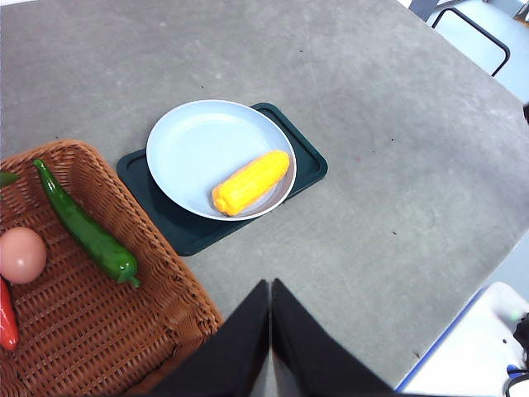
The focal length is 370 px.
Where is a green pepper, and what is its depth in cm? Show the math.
Pixel: (83, 227)
Opposite edges: (42, 184), (139, 283)
Apparent size = √((139 − 42)² + (283 − 184)²) = 139 px
Real size ≈ 15.4 cm
Depth = focal length × real size ÷ apparent size = 370 × 15.4 ÷ 139 = 41.0 cm
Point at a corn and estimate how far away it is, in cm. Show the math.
Pixel: (252, 181)
Opposite edges: (242, 168), (262, 195)
Apparent size = √((262 − 242)² + (195 − 168)²) = 34 px
Real size ≈ 4.7 cm
Depth = focal length × real size ÷ apparent size = 370 × 4.7 ÷ 34 = 51.1 cm
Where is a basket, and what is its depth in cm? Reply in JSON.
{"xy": [75, 332], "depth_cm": 37.1}
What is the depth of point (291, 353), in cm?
8.0
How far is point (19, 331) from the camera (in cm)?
35.9
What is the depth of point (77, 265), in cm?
40.8
